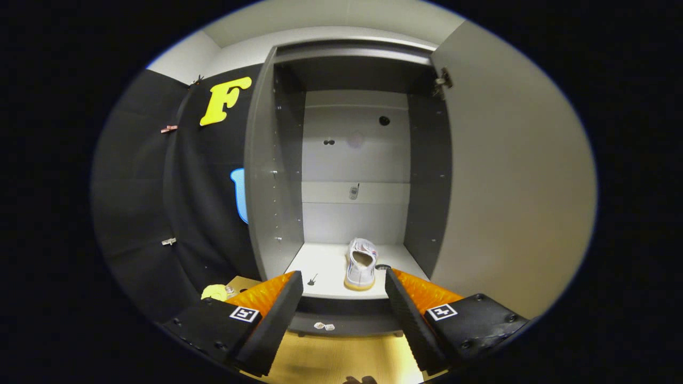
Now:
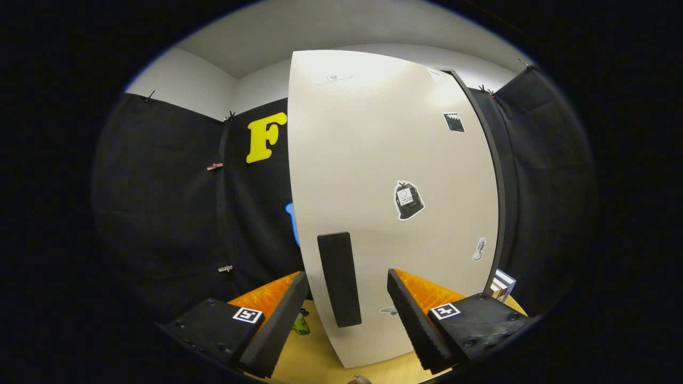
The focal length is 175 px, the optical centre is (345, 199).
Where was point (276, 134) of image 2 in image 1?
[236, 97]
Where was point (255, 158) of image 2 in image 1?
[209, 120]
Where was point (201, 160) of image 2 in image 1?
[157, 123]
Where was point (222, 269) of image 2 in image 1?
[165, 242]
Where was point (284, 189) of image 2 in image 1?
[232, 154]
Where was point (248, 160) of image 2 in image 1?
[202, 122]
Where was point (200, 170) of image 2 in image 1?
[154, 133]
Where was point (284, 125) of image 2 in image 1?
[247, 89]
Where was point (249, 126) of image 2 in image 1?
[212, 89]
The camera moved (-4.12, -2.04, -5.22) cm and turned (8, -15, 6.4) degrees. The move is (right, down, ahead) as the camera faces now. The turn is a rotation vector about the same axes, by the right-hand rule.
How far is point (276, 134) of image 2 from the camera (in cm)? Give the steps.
Same point in image 1: (236, 97)
Lens distortion: too large to triangulate
Depth ≈ 82.5 cm
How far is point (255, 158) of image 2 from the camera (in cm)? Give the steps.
Same point in image 1: (209, 120)
Lens distortion: too large to triangulate
Depth ≈ 82.6 cm
